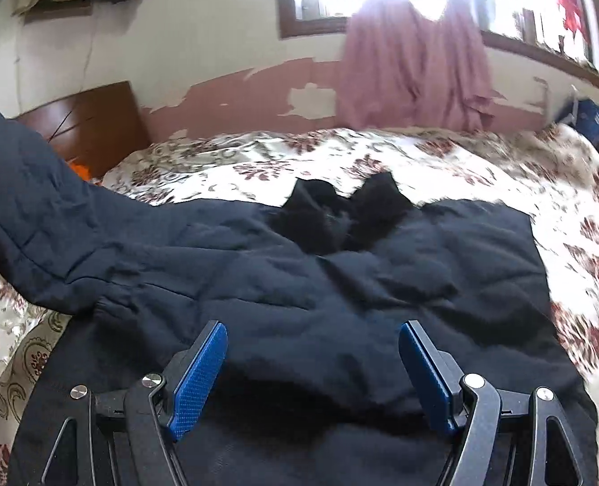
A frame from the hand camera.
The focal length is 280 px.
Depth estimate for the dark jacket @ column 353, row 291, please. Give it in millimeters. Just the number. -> 259
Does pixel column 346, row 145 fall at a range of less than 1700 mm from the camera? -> yes
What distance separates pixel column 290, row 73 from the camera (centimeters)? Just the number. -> 106.7
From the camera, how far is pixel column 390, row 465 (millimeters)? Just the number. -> 120
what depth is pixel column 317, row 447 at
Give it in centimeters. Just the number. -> 14.3
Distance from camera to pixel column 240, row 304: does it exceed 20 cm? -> yes
